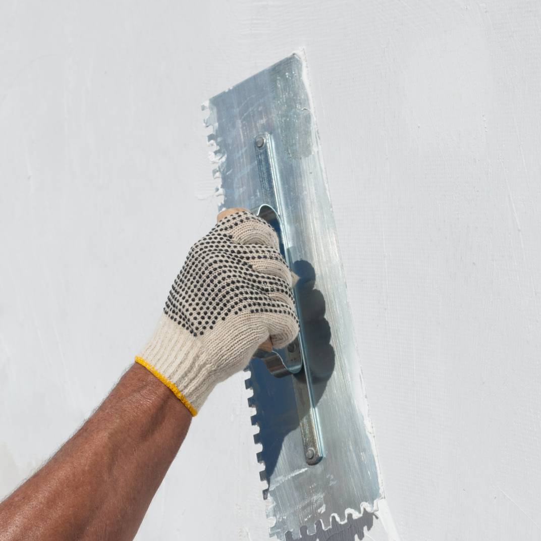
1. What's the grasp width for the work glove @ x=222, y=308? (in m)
0.12 m
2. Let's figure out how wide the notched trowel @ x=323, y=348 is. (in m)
0.11 m
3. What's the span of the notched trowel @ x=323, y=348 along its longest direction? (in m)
0.48 m
